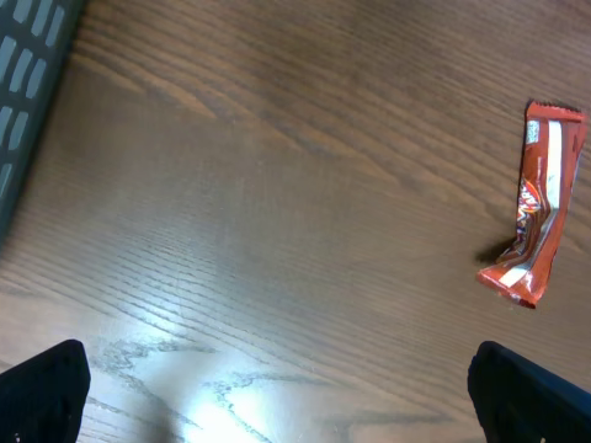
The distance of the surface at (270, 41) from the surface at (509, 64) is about 0.20 m.
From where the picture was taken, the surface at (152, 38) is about 0.31 m away.
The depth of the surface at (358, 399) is 0.36 m.
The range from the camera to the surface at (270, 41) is 0.32 m.
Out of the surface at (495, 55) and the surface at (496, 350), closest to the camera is the surface at (496, 350).
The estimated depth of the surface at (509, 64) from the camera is 0.35 m.
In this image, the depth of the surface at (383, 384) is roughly 0.36 m.
